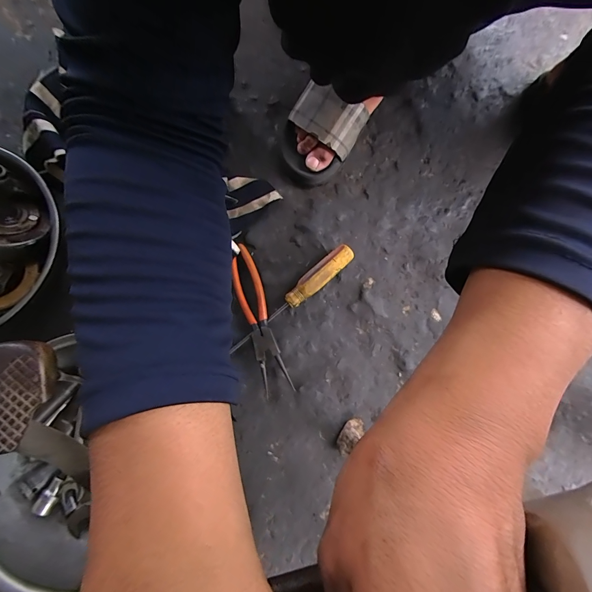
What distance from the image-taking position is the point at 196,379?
13.1 cm

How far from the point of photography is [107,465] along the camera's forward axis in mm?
112

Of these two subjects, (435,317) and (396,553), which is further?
(435,317)

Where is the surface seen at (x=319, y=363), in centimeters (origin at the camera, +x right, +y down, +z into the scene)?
(3.4, 9.6, 44.4)

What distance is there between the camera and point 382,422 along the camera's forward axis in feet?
0.434

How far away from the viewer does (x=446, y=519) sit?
101 mm

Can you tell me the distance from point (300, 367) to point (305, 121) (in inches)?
14.15

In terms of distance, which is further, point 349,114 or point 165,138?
point 349,114

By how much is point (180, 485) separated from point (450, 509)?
0.297 ft

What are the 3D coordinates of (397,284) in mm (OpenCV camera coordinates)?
(151, -17, 464)

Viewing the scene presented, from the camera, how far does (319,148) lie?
0.469 metres

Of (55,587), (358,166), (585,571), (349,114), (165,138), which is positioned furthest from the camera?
(358,166)

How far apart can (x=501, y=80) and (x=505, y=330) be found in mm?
602

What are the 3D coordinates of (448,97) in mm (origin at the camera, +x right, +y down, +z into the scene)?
(253, -329, 517)

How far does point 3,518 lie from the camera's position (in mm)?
342

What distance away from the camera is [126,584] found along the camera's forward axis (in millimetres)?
96

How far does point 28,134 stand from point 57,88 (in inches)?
2.71

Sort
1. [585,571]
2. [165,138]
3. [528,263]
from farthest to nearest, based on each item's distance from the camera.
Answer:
[165,138] > [528,263] > [585,571]

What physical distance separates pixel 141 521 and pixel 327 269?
0.363m

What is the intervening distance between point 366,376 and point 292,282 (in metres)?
0.171

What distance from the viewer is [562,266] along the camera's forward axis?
124 millimetres

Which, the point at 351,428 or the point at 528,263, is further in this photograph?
the point at 351,428

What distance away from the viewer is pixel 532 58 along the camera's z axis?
523 millimetres
